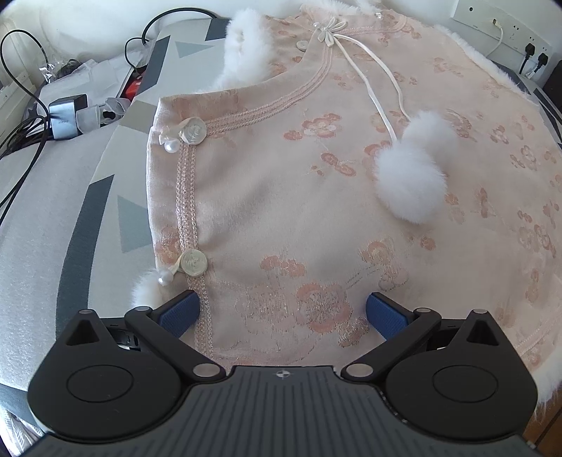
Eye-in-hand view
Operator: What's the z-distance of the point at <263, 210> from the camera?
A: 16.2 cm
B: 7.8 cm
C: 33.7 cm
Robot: A
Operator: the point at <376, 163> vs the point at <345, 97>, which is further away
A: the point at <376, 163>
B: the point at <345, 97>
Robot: B
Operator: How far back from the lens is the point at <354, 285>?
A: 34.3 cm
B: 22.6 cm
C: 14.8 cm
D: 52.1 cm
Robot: C
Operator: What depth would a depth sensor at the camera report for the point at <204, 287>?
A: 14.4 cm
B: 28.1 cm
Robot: A
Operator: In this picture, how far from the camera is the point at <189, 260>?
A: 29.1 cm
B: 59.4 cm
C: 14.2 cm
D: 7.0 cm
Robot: C
